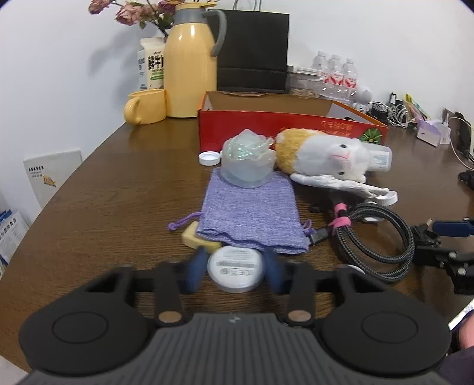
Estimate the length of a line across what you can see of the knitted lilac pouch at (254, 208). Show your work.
Real size: about 9.5 cm
Edge pixels: (203, 201), (298, 215)
Size in the image = sqrt((298 - 203)^2 + (215 - 201)^2) = 96 px
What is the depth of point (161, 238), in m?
0.19
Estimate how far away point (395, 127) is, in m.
0.68
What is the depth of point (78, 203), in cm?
22.3
